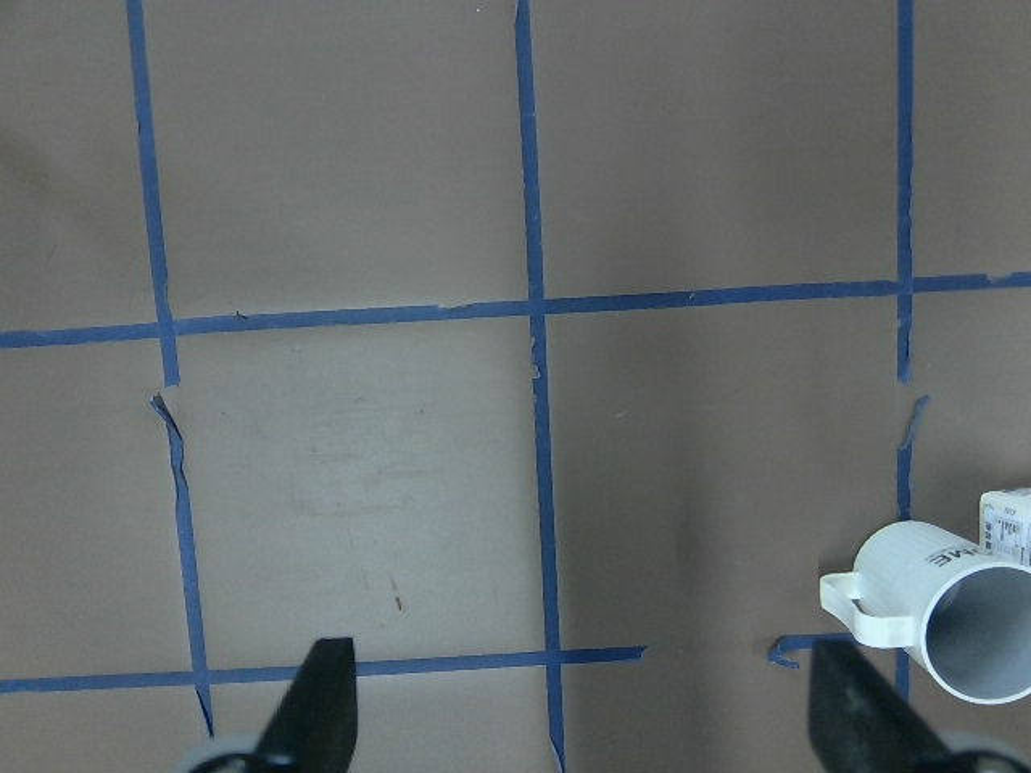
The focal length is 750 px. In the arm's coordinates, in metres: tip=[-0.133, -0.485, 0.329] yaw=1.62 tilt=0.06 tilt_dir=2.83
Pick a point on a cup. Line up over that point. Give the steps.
Cup: at (925, 591)
Where the gripper would land: (532, 446)
Offset right in the image ≈ 0.215 m
Offset up in the image ≈ -0.074 m
Image right, in the arm's axes = (cos(yaw), sin(yaw)) = (cos(1.62), sin(1.62)) = (-0.049, 0.999)
Image up, in the arm's axes = (-sin(yaw), cos(yaw)) = (-0.999, -0.049)
Move = offset right × image right + offset up × image up = 0.215 × (-0.049, 0.999) + (-0.074) × (-0.999, -0.049) = (0.063, 0.218) m
Goal = tip + move = (-0.133, -0.485) + (0.063, 0.218) = (-0.070, -0.267) m
Distance to move = √(0.063² + 0.218²) = 0.227 m
Lined up before moving (within 0.02 m)? 0.227 ≥ 0.02, so no
